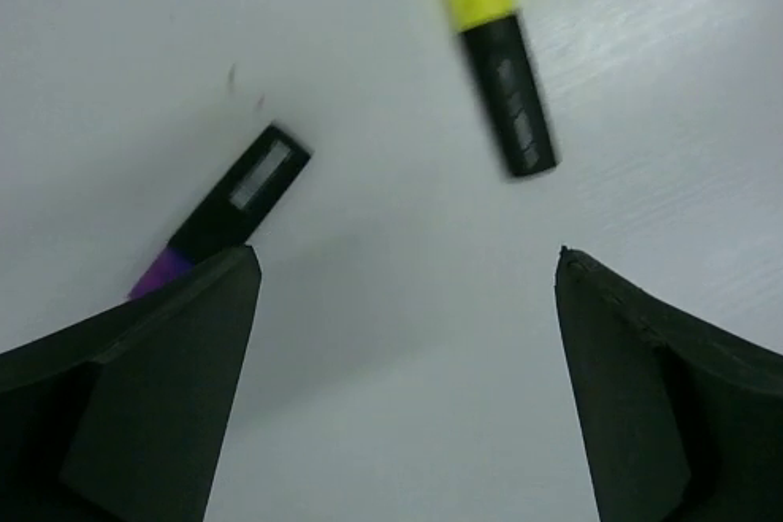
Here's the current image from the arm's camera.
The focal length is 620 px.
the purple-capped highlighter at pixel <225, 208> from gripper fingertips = 153 millimeters.
